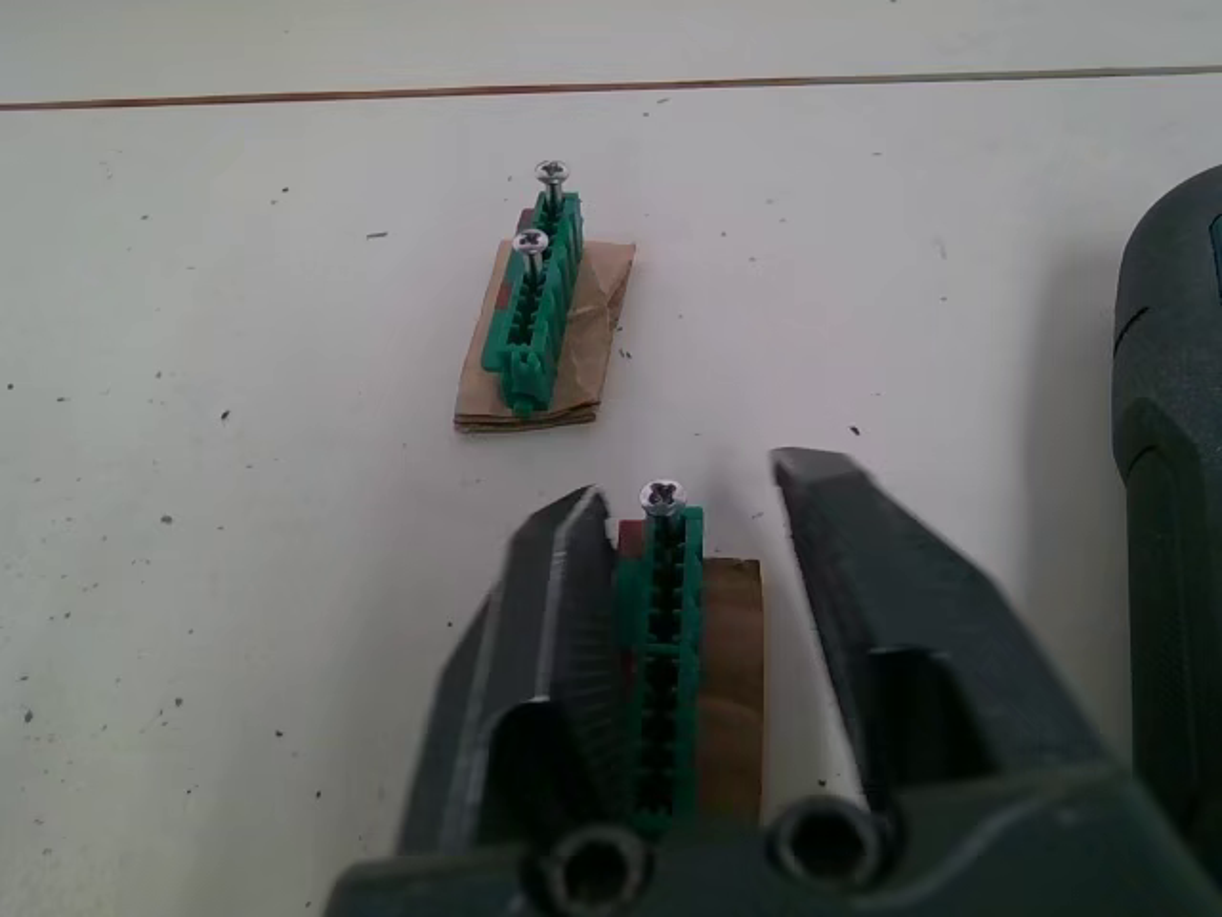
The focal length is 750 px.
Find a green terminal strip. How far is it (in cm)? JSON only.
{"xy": [524, 342], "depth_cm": 12.5}
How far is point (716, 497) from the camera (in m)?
0.118
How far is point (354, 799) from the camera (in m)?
0.093
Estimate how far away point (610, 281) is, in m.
0.140
